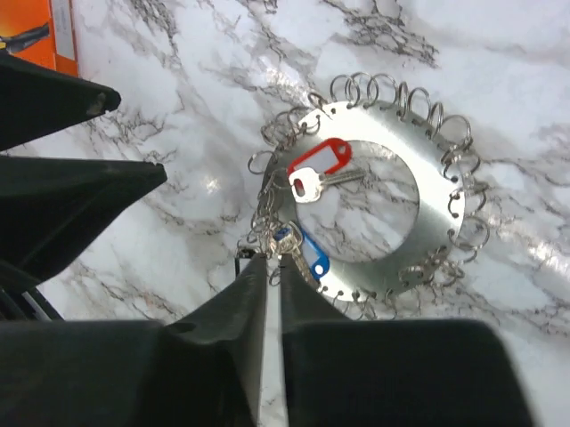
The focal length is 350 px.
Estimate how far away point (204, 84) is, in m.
0.281
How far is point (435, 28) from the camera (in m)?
0.221
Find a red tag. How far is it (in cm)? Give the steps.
Location: (331, 155)
Endpoints: (312, 148), (327, 173)
Size in the image = √((327 - 312)² + (173 - 148)²) = 29 px
True size ≈ 2.1 cm
Depth = focal length · true size / size in the image = 350 · 2.1 / 29 = 25.3 cm
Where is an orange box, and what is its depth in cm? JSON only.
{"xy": [36, 27], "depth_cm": 30.8}
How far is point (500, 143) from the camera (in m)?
0.213
